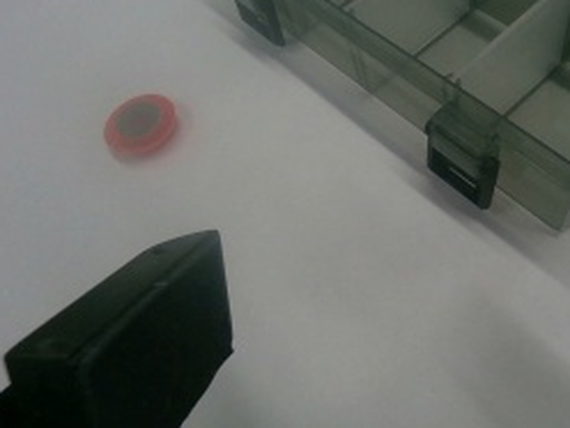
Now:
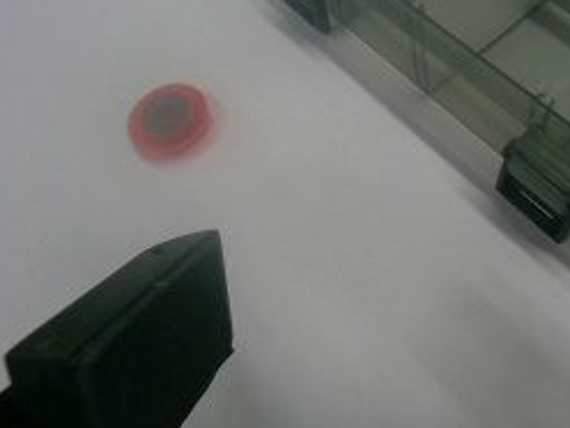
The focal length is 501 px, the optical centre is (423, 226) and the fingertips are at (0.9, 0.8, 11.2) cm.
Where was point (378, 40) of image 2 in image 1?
[326, 49]
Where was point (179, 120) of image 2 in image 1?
[151, 126]
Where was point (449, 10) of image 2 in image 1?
[378, 14]
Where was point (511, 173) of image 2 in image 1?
[435, 148]
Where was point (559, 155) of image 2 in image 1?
[469, 126]
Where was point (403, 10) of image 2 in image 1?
[337, 15]
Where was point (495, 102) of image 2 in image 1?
[421, 90]
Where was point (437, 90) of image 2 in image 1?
[379, 89]
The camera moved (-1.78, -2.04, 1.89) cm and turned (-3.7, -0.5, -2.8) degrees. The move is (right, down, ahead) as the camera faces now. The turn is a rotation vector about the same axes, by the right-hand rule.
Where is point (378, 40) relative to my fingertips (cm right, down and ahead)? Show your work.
In image 1: (326, 49)
Lens distortion: small
With the camera's turn undone = (326, 49) rotated by (3.7, 0.5, 2.8) degrees = (338, 7)
Parallax in x = 338 − 378 = -40 px
Pixels from centre = 338 − 423 = -85 px
Depth = (focal length × move right − pixels from centre × move ahead) ÷ parallax = (501 × (-1.78) − (-85) × 1.89) ÷ (-40) = (-891.78 − (-160.65)) ÷ (-40) = -731.13 ÷ (-40) = 18.3 cm
Right of the camera = (x − centre x) × depth ÷ focal length = (378 − 423) × 18.3 ÷ 501 = -1.6 cm
Down from the camera = (y − centre y) × depth ÷ focal length = (40 − 226) × 18.3 ÷ 501 = -6.8 cm
From the fingertips = (right, down, depth) − fingertips = (-1.6, -6.8, 18.3) − (0.9, 0.8, 11.2) = (-2.5, -7.6, 7.1) cm
Would the fingertips close on that exact spot? no
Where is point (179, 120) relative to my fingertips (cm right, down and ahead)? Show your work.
In image 1: (151, 126)
Lens distortion: small
With the camera's turn undone = (151, 126) rotated by (3.7, 0.5, 2.8) degrees = (158, 79)
Parallax in y = 79 − 120 = -41 px
Pixels from centre = 79 − 226 = -147 px
Depth = (focal length × move down − pixels from centre × move ahead) ÷ parallax = (501 × (-2.04) − (-147) × 1.89) ÷ (-41) = (-1022.04 − (-277.83)) ÷ (-41) = -744.21 ÷ (-41) = 18.2 cm
Right of the camera = (x − centre x) × depth ÷ focal length = (179 − 423) × 18.2 ÷ 501 = -8.9 cm
Down from the camera = (y − centre y) × depth ÷ focal length = (120 − 226) × 18.2 ÷ 501 = -3.9 cm
From the fingertips = (right, down, depth) − fingertips = (-8.9, -3.9, 18.2) − (0.9, 0.8, 11.2) = (-9.8, -4.7, 7.0) cm
Would the fingertips close on that exact spot? no
